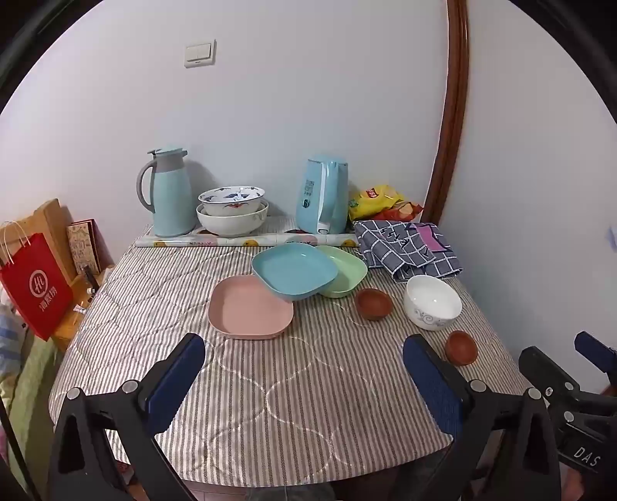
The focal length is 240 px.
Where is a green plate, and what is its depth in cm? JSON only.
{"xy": [352, 268], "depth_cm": 52.3}
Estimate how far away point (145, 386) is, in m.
0.061
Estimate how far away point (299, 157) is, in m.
0.648
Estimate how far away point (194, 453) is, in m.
0.203
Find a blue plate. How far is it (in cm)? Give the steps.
Pixel: (294, 270)
Edges: (263, 282), (328, 257)
Apparent size = √((328 - 263)² + (282 - 257)²) = 70 px
Physical size ≈ 13.3 cm
Depth = focal length × physical size / apparent size = 240 × 13.3 / 70 = 45.6 cm
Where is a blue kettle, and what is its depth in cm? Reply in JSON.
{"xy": [324, 188], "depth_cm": 55.9}
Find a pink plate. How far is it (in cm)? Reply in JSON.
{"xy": [243, 310], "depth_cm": 40.7}
